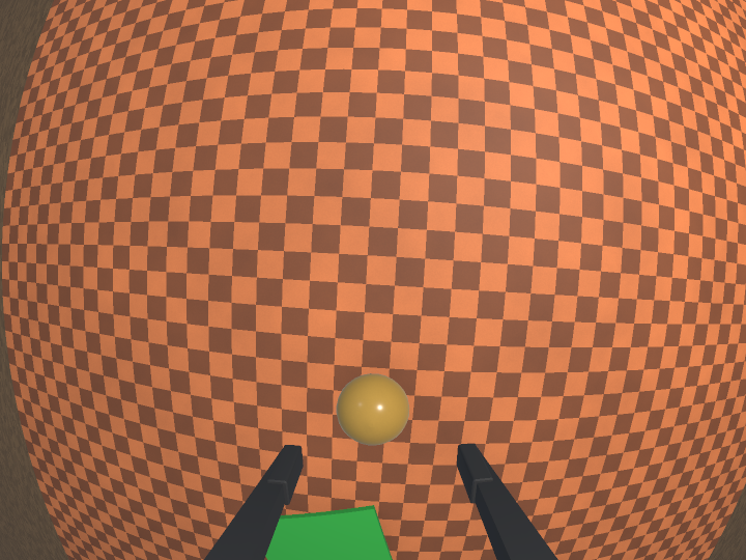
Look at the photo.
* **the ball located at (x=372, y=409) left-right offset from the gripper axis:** Left by 0.4 cm
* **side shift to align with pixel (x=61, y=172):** Left by 24.9 cm
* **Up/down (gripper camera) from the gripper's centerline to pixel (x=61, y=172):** Up
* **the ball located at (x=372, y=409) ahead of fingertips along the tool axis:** 4.4 cm
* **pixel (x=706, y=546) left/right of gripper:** Right
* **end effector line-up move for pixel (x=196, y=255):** Left by 11.3 cm and up by 7.9 cm
